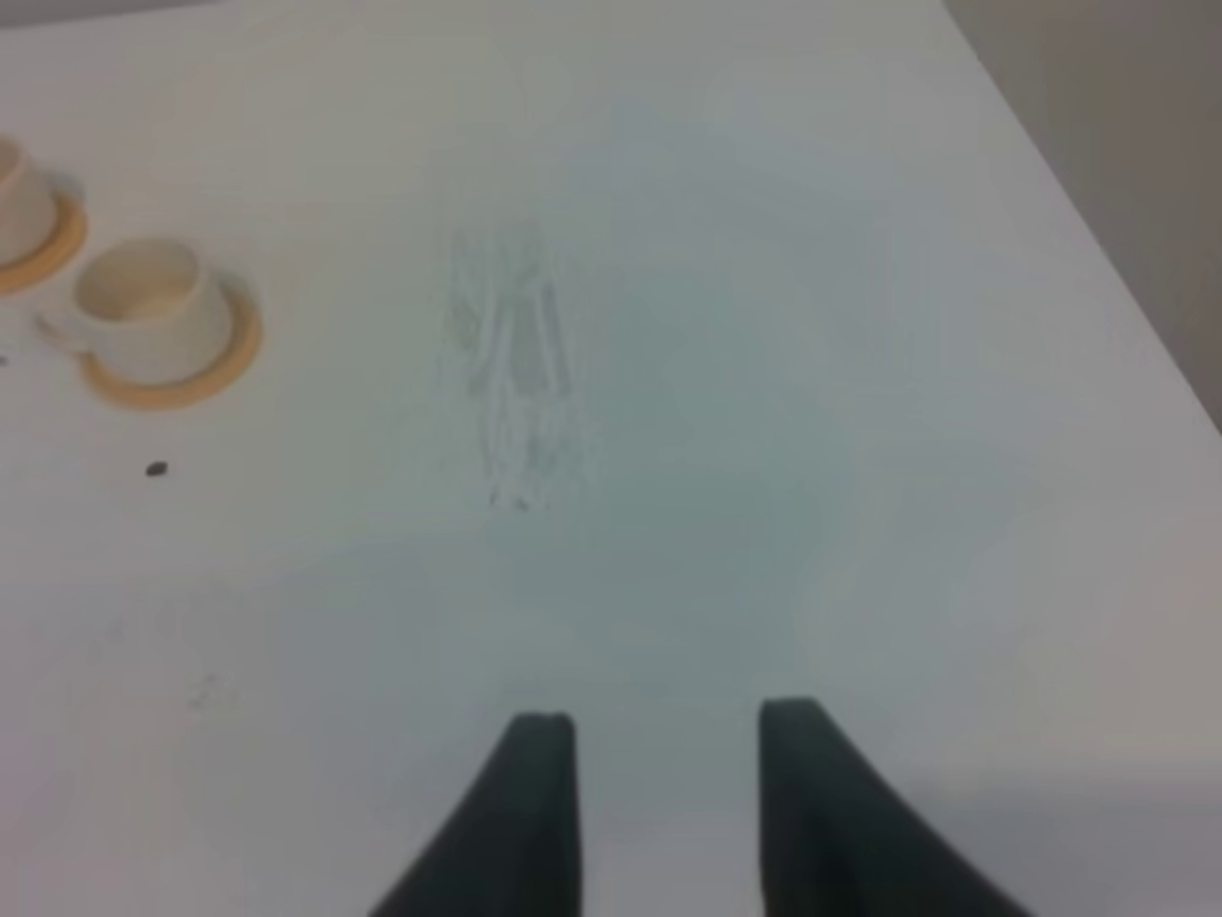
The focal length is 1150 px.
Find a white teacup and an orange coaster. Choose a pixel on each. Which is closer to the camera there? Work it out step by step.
White teacup: at (176, 310), depth ≈ 44.3 cm
Orange coaster: at (65, 239), depth ≈ 53.2 cm
Comparison: 44.3 < 53.2
Answer: white teacup
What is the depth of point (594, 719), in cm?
38.0
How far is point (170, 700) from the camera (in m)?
0.389
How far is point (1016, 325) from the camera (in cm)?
48.8
